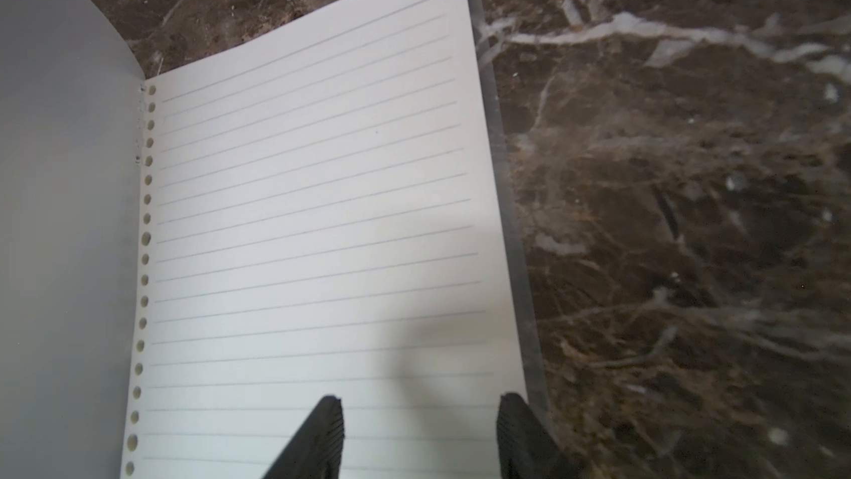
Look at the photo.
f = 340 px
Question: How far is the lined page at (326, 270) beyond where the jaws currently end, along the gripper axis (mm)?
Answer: 48 mm ahead.

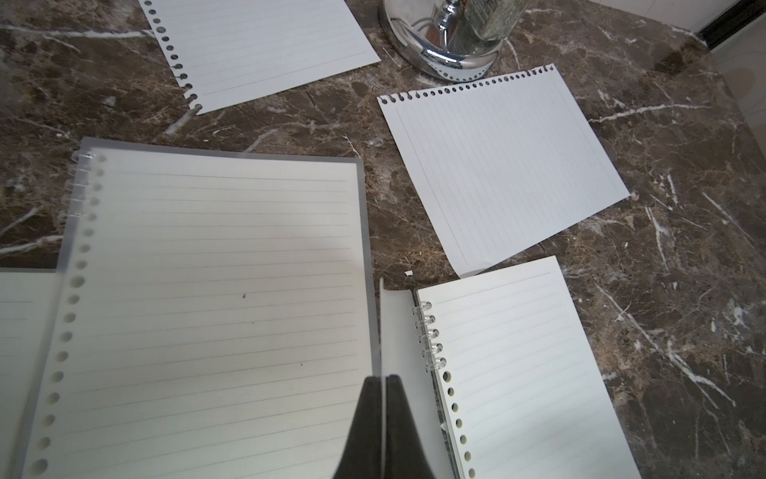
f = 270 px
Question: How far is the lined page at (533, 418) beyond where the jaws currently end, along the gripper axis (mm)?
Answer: 62 mm ahead.

